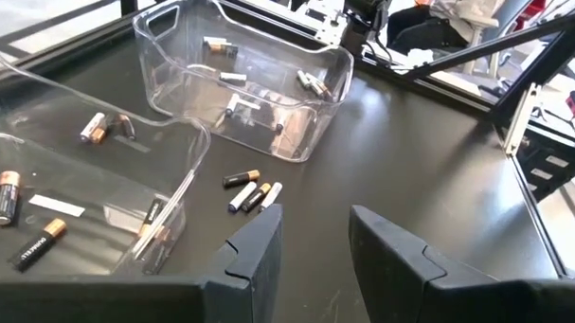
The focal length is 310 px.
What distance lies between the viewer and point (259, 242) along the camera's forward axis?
0.246 ft

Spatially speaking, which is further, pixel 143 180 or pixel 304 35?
pixel 304 35

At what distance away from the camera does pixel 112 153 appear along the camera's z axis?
33.9 centimetres

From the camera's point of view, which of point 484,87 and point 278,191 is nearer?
point 278,191

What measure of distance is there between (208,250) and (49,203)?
0.152 metres

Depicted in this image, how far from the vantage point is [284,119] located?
0.365 m

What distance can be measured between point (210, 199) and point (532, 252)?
443 mm

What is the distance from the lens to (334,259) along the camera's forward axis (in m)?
0.324

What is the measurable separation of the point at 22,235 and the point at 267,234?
0.282m

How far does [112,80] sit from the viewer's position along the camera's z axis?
0.430 m

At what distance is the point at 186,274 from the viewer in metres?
0.270

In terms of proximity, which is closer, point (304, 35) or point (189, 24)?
point (189, 24)

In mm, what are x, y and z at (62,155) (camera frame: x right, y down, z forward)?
(-236, -6, 319)

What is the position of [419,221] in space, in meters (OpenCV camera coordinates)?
(0.174, 0.079, 0.402)

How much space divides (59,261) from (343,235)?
0.272 metres

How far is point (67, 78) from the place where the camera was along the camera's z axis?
1.340 feet

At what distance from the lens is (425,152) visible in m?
0.523
